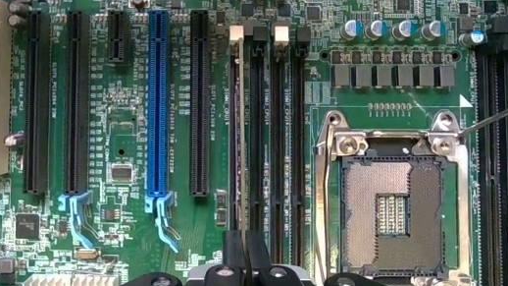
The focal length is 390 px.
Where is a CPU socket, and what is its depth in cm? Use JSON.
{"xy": [390, 211], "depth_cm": 19.0}
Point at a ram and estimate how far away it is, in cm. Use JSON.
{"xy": [238, 133], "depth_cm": 19.2}
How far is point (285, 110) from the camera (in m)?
0.194
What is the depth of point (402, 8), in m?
0.196
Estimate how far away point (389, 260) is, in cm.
18.9
